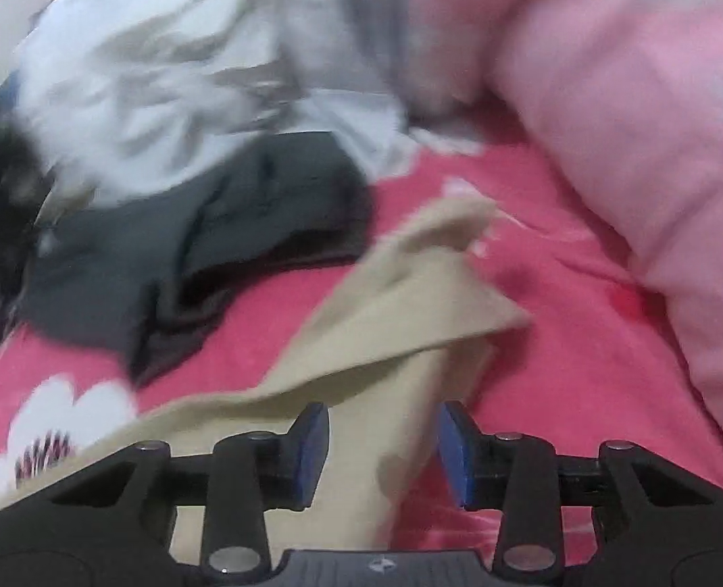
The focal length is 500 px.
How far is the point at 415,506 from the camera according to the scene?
0.635 feet

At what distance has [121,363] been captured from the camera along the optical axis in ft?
1.132

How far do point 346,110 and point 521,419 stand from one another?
0.935ft

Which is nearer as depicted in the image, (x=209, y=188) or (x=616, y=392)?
(x=616, y=392)

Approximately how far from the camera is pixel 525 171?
1.058 feet

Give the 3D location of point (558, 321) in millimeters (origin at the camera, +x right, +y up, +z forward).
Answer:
(103, -15, 250)

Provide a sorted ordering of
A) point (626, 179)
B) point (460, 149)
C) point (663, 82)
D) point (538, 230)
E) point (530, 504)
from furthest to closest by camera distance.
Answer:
point (460, 149), point (538, 230), point (626, 179), point (663, 82), point (530, 504)

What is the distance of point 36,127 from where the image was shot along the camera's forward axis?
0.423 metres

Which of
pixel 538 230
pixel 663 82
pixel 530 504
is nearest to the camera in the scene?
pixel 530 504

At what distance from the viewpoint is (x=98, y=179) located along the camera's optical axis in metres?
0.451

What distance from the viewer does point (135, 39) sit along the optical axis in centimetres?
40.5

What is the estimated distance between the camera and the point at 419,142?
37.6 cm

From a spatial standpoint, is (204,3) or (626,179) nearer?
(626,179)

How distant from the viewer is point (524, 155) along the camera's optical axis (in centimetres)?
33.4

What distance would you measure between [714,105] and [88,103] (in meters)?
0.496

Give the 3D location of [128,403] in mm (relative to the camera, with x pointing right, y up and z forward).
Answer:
(-166, -77, 323)

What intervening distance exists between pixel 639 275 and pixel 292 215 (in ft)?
0.716

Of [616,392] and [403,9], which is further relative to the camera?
[403,9]

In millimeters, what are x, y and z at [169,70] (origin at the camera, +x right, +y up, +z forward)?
(-181, 207, 413)

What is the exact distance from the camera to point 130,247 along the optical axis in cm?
37.0

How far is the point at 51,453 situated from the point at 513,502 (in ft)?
1.246

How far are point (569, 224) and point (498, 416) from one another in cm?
12.4

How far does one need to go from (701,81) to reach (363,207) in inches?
9.37
